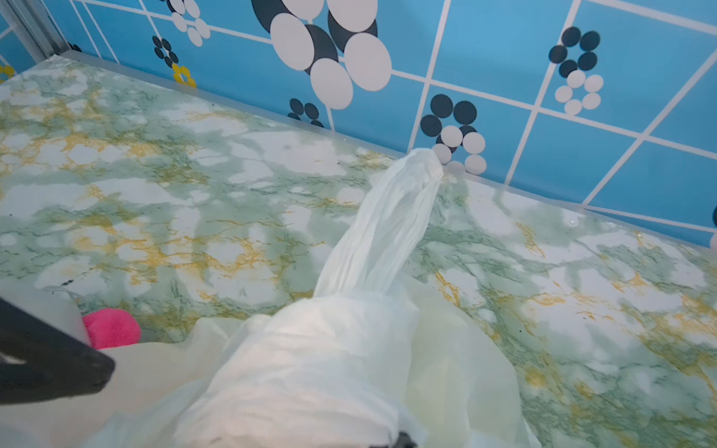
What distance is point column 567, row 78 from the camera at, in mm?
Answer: Looks like 308 mm.
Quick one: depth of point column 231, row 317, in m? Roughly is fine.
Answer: It's about 0.29 m away.
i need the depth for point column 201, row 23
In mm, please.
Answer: The depth is 459 mm.
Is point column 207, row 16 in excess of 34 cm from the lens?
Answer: Yes.
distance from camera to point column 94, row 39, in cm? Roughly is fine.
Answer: Somewhere near 57 cm.
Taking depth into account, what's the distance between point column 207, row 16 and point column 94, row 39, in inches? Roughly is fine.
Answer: Roughly 9 in in a straight line.
